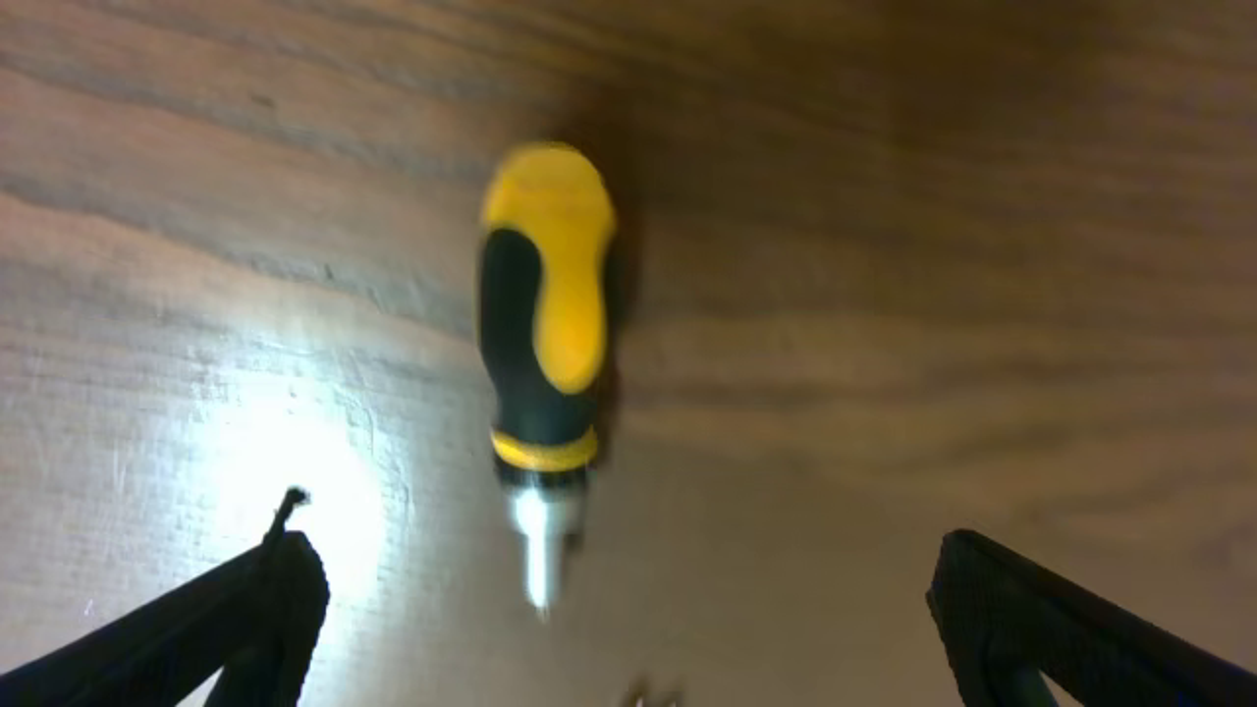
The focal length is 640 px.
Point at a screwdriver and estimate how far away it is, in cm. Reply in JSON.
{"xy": [546, 218], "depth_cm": 12.3}
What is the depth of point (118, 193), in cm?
13.9
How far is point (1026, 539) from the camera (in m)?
0.19
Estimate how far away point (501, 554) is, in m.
0.17
